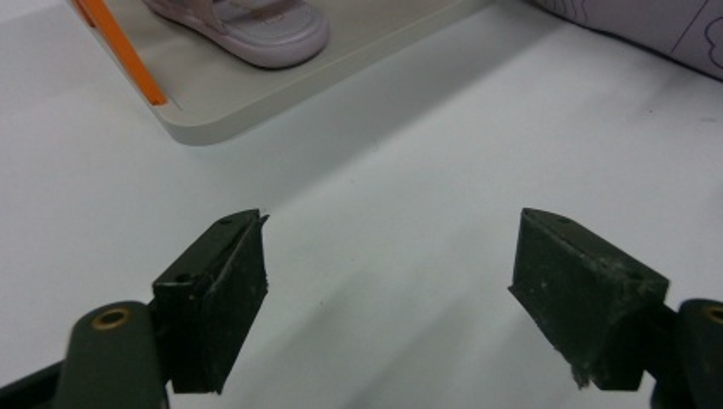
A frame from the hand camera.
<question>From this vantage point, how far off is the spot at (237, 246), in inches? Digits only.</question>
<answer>3.0</answer>
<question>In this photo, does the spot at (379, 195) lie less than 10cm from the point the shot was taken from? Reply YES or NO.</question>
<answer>NO</answer>
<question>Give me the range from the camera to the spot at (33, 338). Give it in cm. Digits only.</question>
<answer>12.3</answer>
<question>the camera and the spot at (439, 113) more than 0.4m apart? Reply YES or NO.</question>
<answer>NO</answer>
